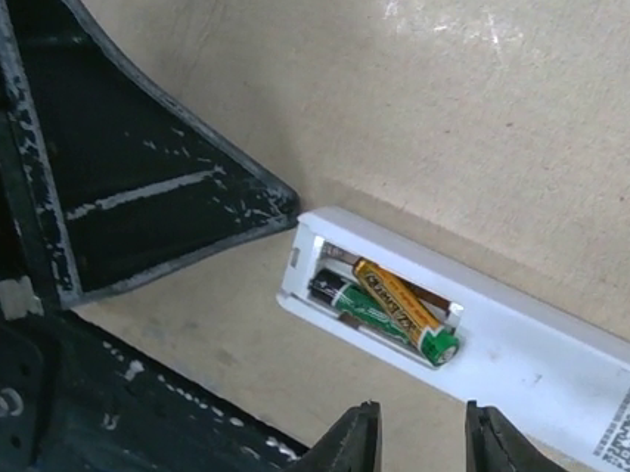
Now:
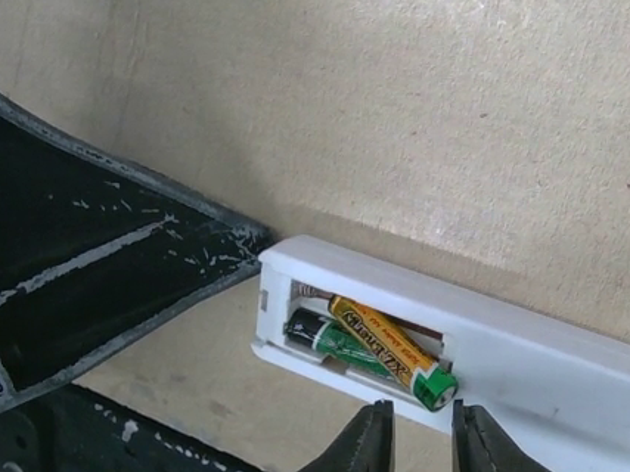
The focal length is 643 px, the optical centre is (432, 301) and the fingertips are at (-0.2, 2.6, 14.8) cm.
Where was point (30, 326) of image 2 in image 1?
[96, 241]
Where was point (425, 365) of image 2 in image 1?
[434, 325]
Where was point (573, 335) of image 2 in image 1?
[560, 317]
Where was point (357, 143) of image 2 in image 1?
[396, 134]
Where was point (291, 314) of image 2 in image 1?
[317, 272]
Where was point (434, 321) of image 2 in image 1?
[445, 291]
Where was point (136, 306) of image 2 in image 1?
[181, 240]
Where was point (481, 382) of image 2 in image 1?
[478, 347]
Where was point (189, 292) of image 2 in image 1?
[225, 237]
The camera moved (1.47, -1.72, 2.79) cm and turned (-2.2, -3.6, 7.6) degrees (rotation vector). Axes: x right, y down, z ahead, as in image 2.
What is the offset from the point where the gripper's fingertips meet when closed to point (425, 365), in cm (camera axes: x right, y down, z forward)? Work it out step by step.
Match in image 1: (434, 325)
Lens distortion: small
Corrected for the turn = (434, 325) rotated by (2.2, 3.6, -7.6) degrees = (476, 297)
Parallax in y = 297 − 365 = -68 px
Pixels from centre = 297 − 301 = -4 px
Depth = (focal length × move down − pixels from centre × move ahead) / parallax = (643 × (-1.72) − (-4) × 2.79) / (-68) = (-1105.96 − (-11.16)) / (-68) = -1094.8 / (-68) = 16.1 cm
Right of the camera = (x − centre x) × depth / focal length = (425 − 432) × 16.1 / 643 = -0.2 cm
Down from the camera = (y − centre y) × depth / focal length = (365 − 301) × 16.1 / 643 = 1.6 cm
From the fingertips = (right, down, depth) − fingertips = (-0.2, 1.6, 16.1) − (-0.2, 2.6, 14.8) = (0.0, -1.0, 1.3) cm
Would closing now pinch that exact spot? no
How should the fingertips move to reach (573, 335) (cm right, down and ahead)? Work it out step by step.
Match in image 1: (560, 317)
Lens distortion: small
Corrected for the turn = (560, 317) rotated by (2.2, 3.6, -7.6) degrees = (602, 272)
Parallax in y = 272 − 335 = -63 px
Pixels from centre = 272 − 301 = -29 px
Depth = (focal length × move down − pixels from centre × move ahead) / parallax = (643 × (-1.72) − (-29) × 2.79) / (-63) = (-1105.96 − (-80.91)) / (-63) = -1025.05 / (-63) = 16.3 cm
Right of the camera = (x − centre x) × depth / focal length = (573 − 432) × 16.3 / 643 = 3.6 cm
Down from the camera = (y − centre y) × depth / focal length = (335 − 301) × 16.3 / 643 = 0.9 cm
From the fingertips = (right, down, depth) − fingertips = (3.6, 0.9, 16.3) − (-0.2, 2.6, 14.8) = (3.8, -1.7, 1.5) cm
Would closing now pinch that exact spot? no
